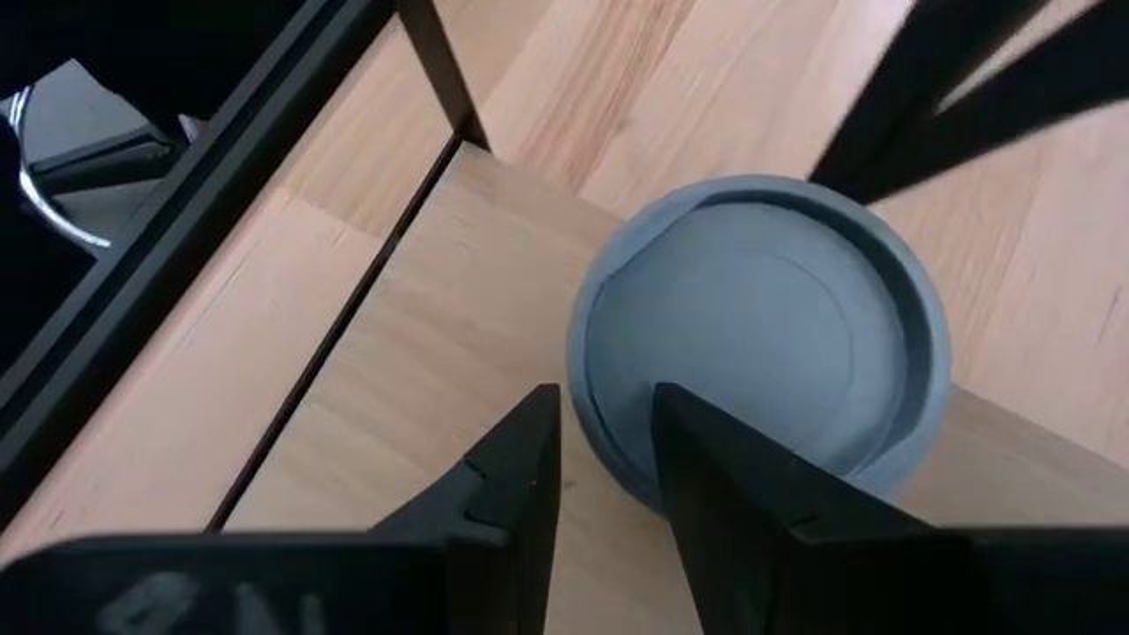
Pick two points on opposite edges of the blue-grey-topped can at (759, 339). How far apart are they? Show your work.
True size ≈ 7.0 cm
Edges: (569, 352), (946, 328)
Size in pixels = √((946 − 569)² + (352 − 328)²) = 378 px
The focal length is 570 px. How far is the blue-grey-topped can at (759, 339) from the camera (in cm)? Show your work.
Depth = focal length × true size ÷ size in pixels = 570 × 7.0 ÷ 378 = 10.6 cm
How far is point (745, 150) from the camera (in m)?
0.203
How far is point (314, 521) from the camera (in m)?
0.127
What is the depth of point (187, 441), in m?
0.174
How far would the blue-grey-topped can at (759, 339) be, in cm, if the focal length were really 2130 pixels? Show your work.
Depth = focal length × true size ÷ size in pixels = 2130 × 7.0 ÷ 378 = 39.4 cm
